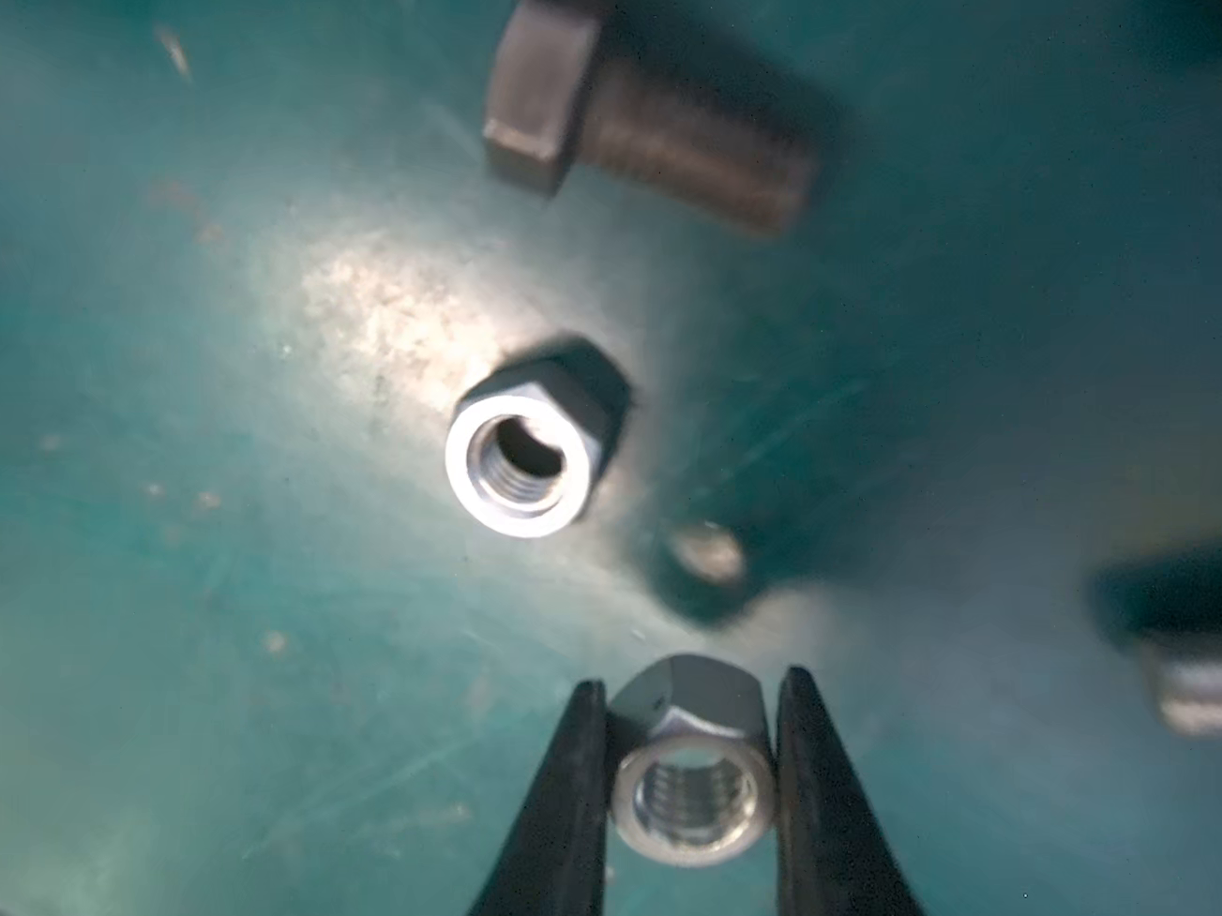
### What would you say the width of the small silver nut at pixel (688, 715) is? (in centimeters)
Somewhere near 2.0 centimeters.

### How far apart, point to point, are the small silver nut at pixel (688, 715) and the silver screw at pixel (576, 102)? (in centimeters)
It's about 7.2 centimeters.

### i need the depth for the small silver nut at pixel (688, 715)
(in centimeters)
It's 8.1 centimeters away.

